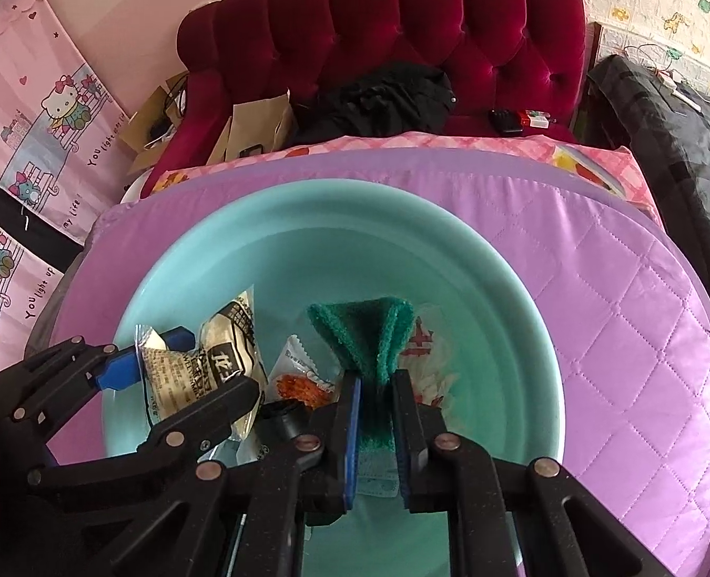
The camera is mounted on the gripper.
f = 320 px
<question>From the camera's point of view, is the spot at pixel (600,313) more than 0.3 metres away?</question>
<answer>no</answer>
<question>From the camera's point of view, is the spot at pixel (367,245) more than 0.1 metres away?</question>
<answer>yes</answer>
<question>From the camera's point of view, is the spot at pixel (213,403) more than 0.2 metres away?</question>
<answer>no</answer>
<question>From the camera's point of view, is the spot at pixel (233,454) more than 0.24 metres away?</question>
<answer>no</answer>
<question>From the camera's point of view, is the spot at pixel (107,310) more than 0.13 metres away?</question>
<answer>yes</answer>
